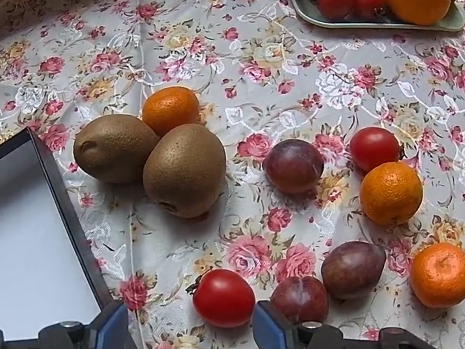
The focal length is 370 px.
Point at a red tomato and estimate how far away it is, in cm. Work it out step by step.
Location: (223, 297)
Edges: (200, 276), (247, 323)
Span in pixels = sqrt((247 - 200)^2 + (323 - 276)^2) = 66 px
Physical span: about 3.8 cm
Depth = focal length * physical span / span in pixels = 370 * 3.8 / 66 = 21.3 cm
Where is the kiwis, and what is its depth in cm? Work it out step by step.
Location: (114, 148)
Edges: (98, 179), (128, 115)
Span in pixels = sqrt((128 - 98)^2 + (179 - 115)^2) = 71 px
Physical span: about 4.5 cm
Depth = focal length * physical span / span in pixels = 370 * 4.5 / 71 = 23.5 cm
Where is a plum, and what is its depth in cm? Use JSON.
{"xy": [298, 298], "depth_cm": 19.4}
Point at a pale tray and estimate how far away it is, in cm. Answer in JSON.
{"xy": [312, 14], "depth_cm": 28.2}
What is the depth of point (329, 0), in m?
0.26
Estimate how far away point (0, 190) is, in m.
0.27
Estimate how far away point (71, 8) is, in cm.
33.3
